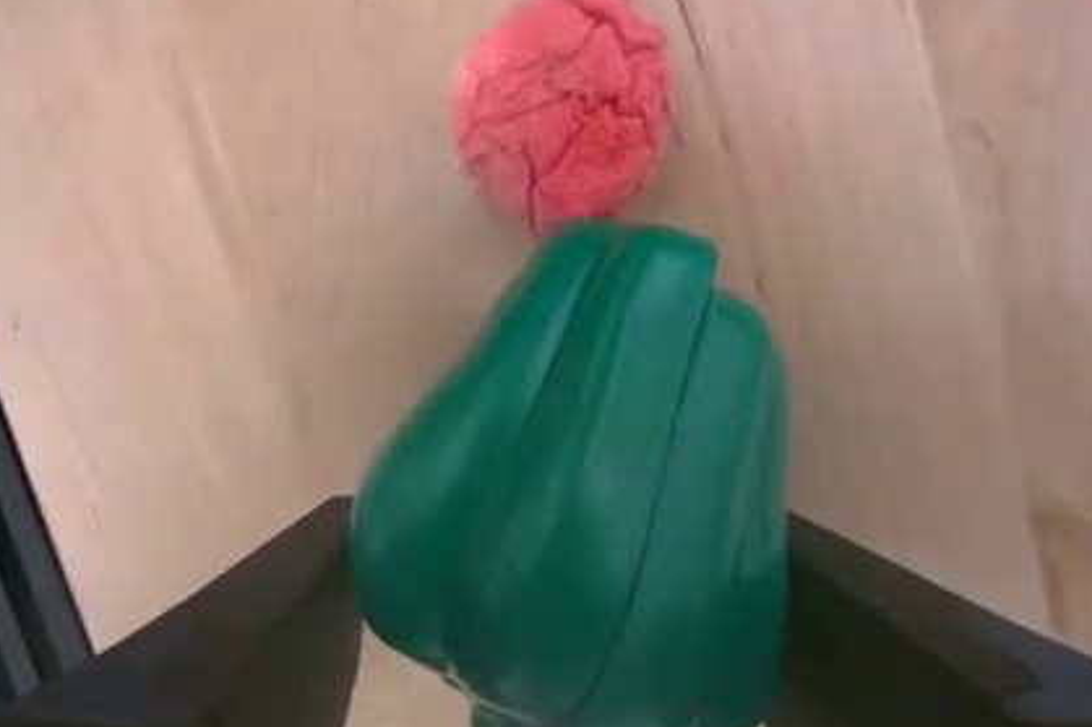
how wide the pink crumpled toy fruit is? A rough figure will do. Reply in plain English.

Approximately 1 inch.

Depth to the green toy pepper, please. A rough figure will do. Reply in plain English.

It's 3 inches away.

What's the distance from my viewpoint to the pink crumpled toy fruit? A rough figure will do. Reply in plain English.

It's about 4 inches away.

